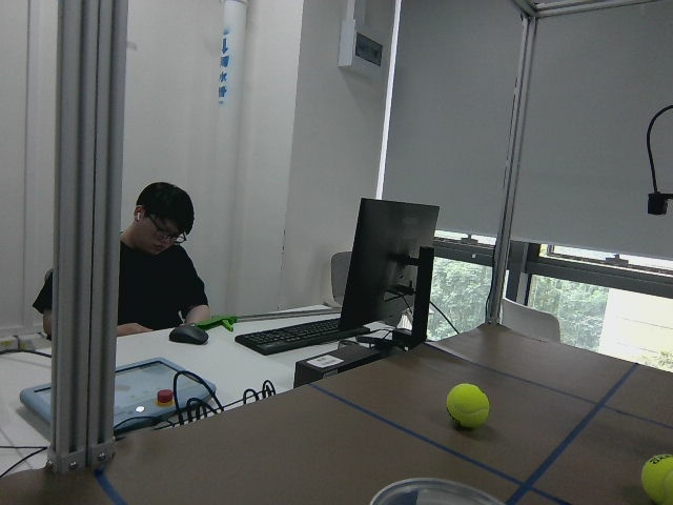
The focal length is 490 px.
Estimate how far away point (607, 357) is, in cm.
126.6
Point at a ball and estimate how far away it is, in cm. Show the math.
Position in the image: (468, 405)
Edges: (468, 383), (468, 427)
Span in pixels = 427 − 383 = 44 px
True span ≈ 6.8 cm
Depth = focal length × true span ÷ span in pixels = 490 × 6.8 ÷ 44 = 75.7 cm
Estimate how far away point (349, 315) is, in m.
1.151
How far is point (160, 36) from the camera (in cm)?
248.7
